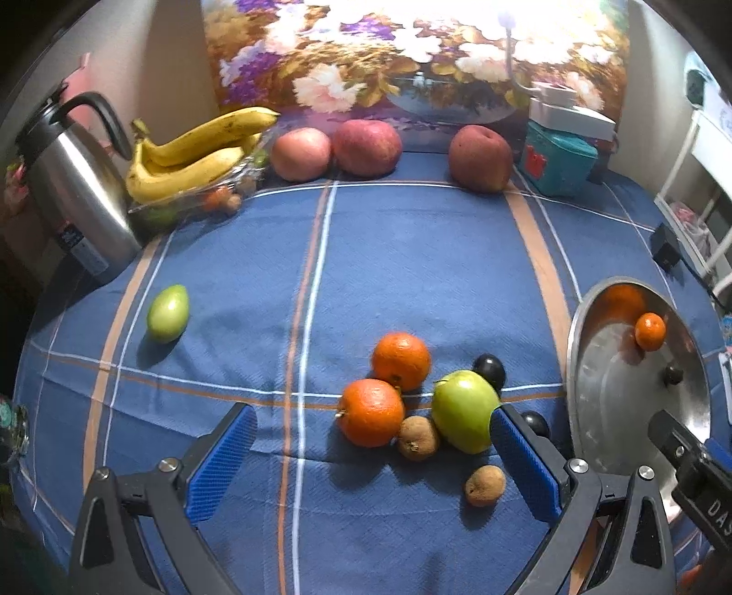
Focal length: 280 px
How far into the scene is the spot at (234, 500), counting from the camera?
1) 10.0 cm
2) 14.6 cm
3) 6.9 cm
2
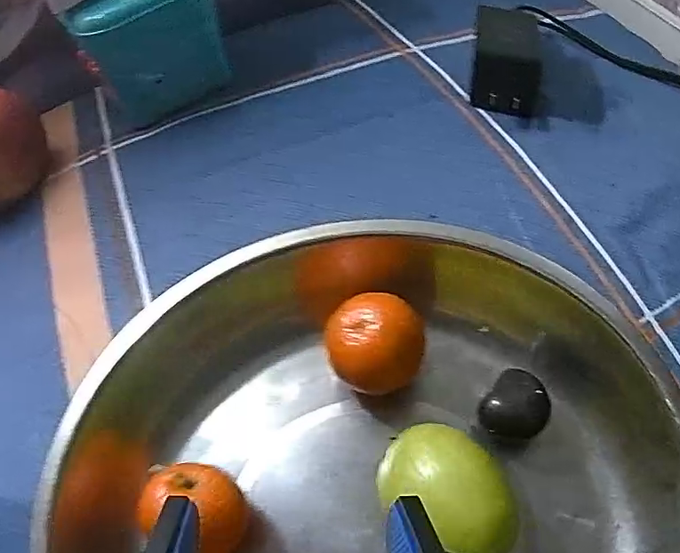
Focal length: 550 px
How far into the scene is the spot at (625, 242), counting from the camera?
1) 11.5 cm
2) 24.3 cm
2
